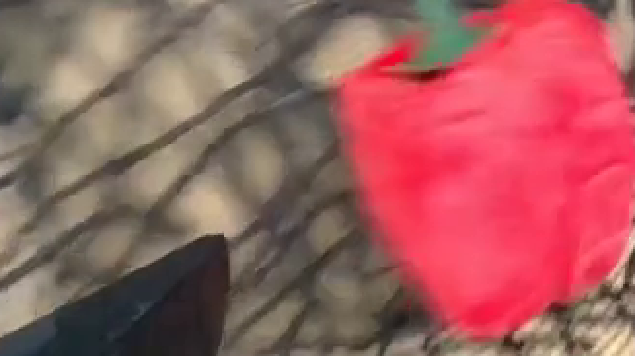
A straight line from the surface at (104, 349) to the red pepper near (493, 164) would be 107 millimeters long.
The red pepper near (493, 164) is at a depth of 153 millimeters.
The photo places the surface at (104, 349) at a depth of 71 millimeters.
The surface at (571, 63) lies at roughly 149 millimeters from the camera.
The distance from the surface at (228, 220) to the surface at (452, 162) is 106 millimeters.
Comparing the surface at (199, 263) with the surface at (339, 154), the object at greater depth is the surface at (339, 154).
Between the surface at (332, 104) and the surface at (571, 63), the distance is 95 millimeters.
